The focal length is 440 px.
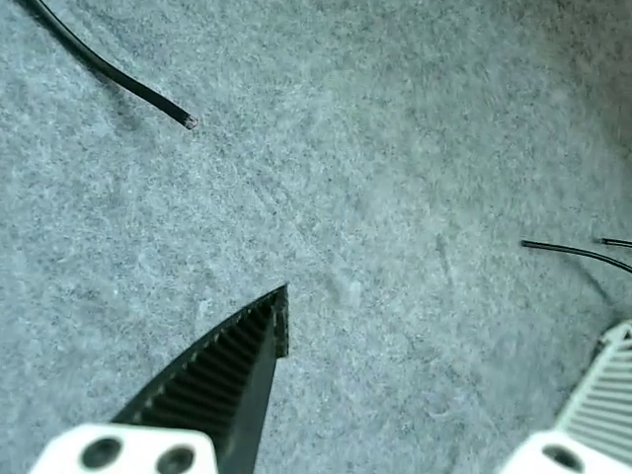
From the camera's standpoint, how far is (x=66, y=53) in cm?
18.4

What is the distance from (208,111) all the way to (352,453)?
189 mm

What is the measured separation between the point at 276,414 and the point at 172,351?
0.201 ft

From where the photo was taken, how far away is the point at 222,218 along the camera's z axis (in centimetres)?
20.9

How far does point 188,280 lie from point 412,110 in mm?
150

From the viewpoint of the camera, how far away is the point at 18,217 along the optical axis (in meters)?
0.179

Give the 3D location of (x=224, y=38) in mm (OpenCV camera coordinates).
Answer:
(-43, -93, 208)

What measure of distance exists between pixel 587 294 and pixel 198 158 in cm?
26.7

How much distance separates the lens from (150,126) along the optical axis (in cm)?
19.7

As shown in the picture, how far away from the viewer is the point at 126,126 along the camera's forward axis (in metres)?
0.193

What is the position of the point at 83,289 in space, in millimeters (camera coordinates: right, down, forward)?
(-98, 22, 188)

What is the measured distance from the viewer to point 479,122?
0.265 m

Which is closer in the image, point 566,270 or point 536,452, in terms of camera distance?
point 536,452

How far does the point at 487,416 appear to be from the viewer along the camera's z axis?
27.2 cm

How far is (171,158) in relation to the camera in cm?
20.0

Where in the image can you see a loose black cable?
(110, 69)

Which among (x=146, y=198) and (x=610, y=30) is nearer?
(x=146, y=198)

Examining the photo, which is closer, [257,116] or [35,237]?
[35,237]
